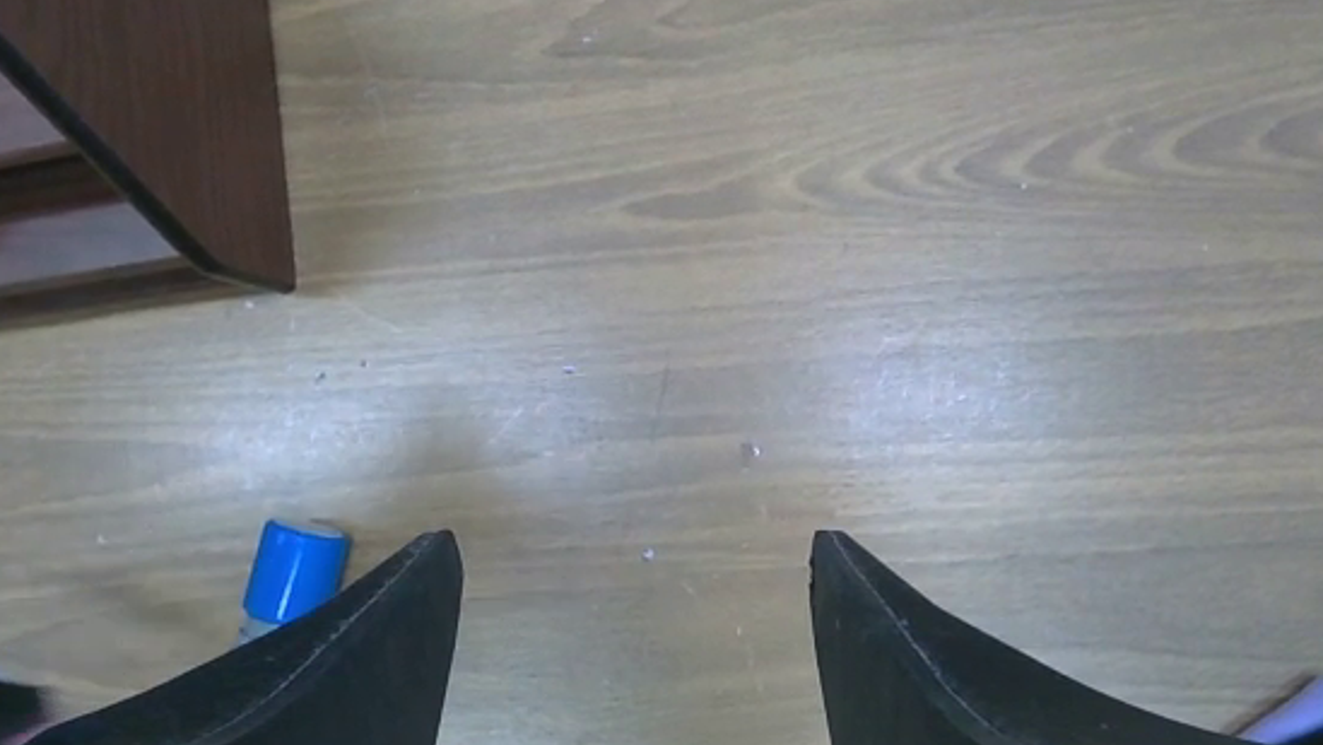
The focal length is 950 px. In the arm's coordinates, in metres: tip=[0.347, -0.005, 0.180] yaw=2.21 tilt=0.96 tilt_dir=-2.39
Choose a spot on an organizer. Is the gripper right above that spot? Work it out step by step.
Organizer: at (109, 63)
Where the gripper would land: (732, 530)
Gap right in the image ≈ -0.158 m
Gap up in the image ≈ 0.128 m
Image right, in the arm's axes = (cos(yaw), sin(yaw)) = (cos(2.21), sin(2.21)) = (-0.597, 0.803)
Image up, in the arm's axes = (-sin(yaw), cos(yaw)) = (-0.803, -0.597)
Move = gap right × image right + gap up × image up = -0.158 × (-0.597, 0.803) + 0.128 × (-0.803, -0.597) = (-0.008, -0.203) m
New position = tip + move = (0.347, -0.005) + (-0.008, -0.203) = (0.339, -0.208) m
Distance to move = √((-0.008)² + (-0.203)²) = 0.203 m
Lined up (within 0.02 m)? 0.203 ≥ 0.02, so no
